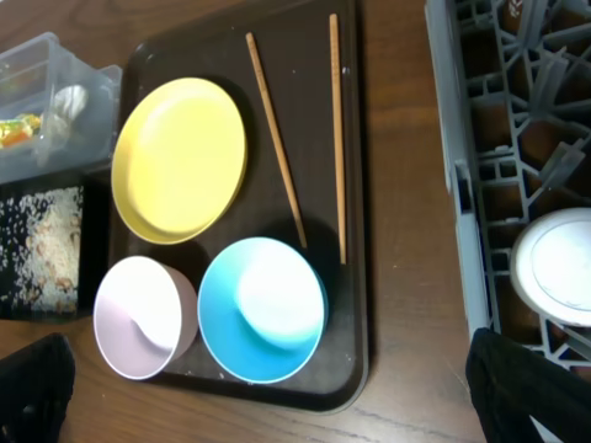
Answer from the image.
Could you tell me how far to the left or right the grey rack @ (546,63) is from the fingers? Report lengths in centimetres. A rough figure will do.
right 16
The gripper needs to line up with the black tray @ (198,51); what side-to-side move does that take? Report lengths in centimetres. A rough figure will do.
left 8
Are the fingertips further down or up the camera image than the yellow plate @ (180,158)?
Down
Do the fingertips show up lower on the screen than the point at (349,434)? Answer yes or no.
No
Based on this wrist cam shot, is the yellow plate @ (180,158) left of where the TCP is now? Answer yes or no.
Yes
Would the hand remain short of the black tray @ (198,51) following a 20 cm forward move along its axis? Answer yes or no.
Yes
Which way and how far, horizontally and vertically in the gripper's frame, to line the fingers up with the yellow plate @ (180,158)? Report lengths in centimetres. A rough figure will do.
left 9, down 5
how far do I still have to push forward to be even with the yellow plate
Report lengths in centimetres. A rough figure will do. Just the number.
36
